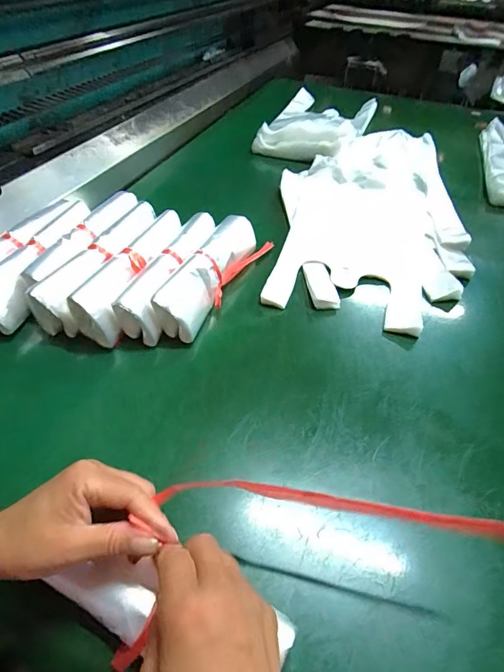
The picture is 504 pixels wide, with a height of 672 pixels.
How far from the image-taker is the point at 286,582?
31.0 centimetres

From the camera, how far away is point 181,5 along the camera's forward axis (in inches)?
29.39

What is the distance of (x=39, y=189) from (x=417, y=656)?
656 mm

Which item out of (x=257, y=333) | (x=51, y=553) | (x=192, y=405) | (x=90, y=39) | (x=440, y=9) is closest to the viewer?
(x=51, y=553)

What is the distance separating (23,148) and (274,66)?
0.833m

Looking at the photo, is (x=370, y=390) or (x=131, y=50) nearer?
(x=370, y=390)

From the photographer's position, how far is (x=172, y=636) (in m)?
0.200

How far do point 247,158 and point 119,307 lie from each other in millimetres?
520

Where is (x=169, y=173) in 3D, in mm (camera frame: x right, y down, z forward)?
(-159, -312, 774)

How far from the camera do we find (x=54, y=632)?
0.292 m

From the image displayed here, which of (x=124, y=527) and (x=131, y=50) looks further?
(x=131, y=50)

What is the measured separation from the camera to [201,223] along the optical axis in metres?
0.551

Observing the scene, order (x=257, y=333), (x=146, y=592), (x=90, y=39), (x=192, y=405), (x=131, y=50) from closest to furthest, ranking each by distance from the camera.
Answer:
1. (x=146, y=592)
2. (x=192, y=405)
3. (x=257, y=333)
4. (x=90, y=39)
5. (x=131, y=50)

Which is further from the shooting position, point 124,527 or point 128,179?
point 128,179

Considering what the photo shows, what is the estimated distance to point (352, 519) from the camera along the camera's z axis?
333 mm

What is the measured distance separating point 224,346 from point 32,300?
0.704 ft

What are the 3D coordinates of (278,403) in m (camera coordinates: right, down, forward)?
(0.028, 0.070, 0.419)

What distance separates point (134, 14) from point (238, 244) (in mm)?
489

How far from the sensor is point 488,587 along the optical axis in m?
0.309

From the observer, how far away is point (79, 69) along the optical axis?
0.573 metres

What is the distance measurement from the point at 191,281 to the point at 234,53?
0.849m

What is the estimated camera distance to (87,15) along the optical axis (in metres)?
0.615

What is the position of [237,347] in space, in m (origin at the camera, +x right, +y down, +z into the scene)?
(-0.016, 0.014, 0.471)
